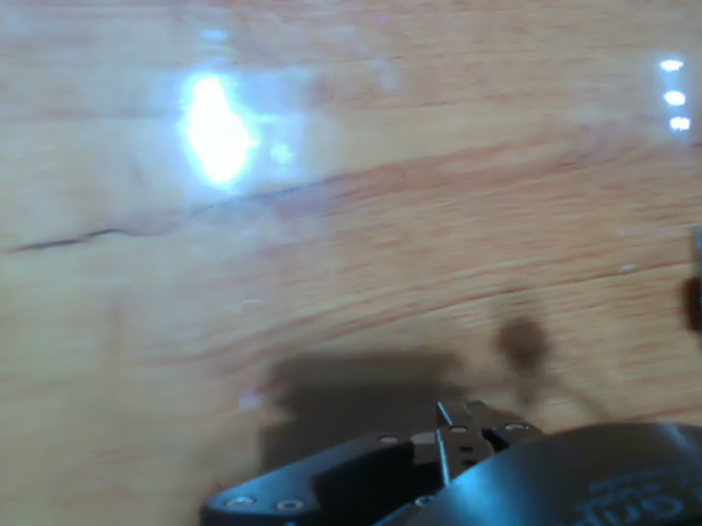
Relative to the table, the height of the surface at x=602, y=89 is 0.0 centimeters.
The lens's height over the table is 32.8 centimeters.
